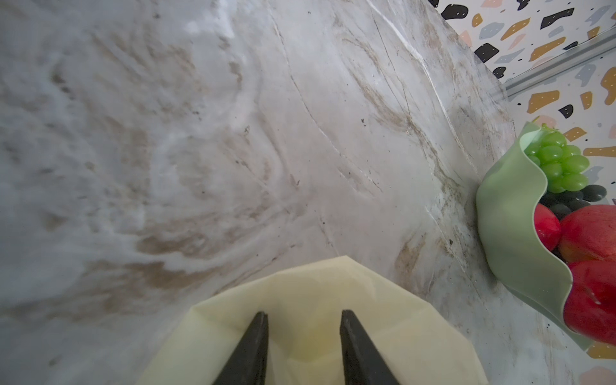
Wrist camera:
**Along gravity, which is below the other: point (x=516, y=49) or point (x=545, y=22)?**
point (x=516, y=49)

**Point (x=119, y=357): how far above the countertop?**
0.000 meters

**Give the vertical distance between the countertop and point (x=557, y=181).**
0.067 meters

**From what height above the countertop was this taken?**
0.100 meters

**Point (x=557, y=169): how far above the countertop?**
0.069 meters

